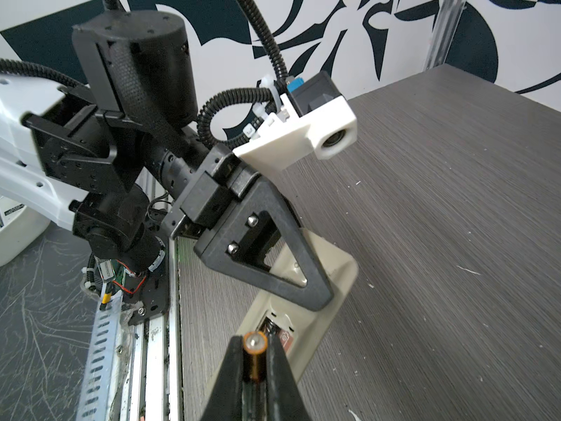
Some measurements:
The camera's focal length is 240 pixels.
Query: How far apart are the remote control at <333, 267> and the battery at <254, 350> in real space, point to point? Use centimeters.
Result: 7.6 centimetres
Query: Next, the distance between the point at <226, 249> and the point at <533, 92>. Use centimeters.
Result: 69.9 centimetres
Query: Need to know if the point at <458, 118> is further from the camera than the battery at <254, 350>. True or false?
Result: True
Query: In terms of depth, which comes first from the camera: the remote control at <333, 267> or the point at <533, 92>?
Result: The remote control at <333, 267>
Query: What is the distance between the camera and the point at <192, 115>? Use centimeters.
Result: 18.1 centimetres
Query: Camera-to-point at <439, 271> range? Use centimeters.
Result: 32.1 centimetres
Query: depth from camera for the point at <323, 143>
Use centimeters.
Result: 17.8 centimetres
Query: distance camera the point at <226, 249>
Use centimeters.
Result: 14.8 centimetres
